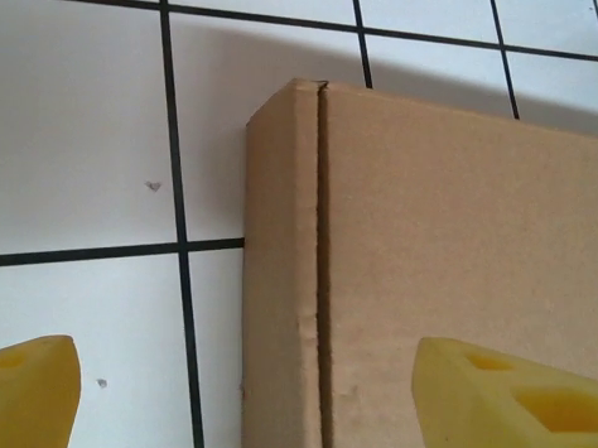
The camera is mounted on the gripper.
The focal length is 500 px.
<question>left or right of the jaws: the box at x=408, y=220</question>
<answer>Right</answer>
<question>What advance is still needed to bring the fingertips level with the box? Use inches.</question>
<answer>3.1 inches</answer>
